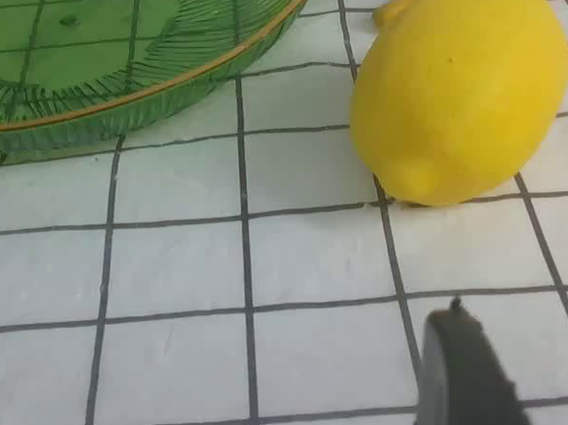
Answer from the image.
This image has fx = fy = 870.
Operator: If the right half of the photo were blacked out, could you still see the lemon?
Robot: no
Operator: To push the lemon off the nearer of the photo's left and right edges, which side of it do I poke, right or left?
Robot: left
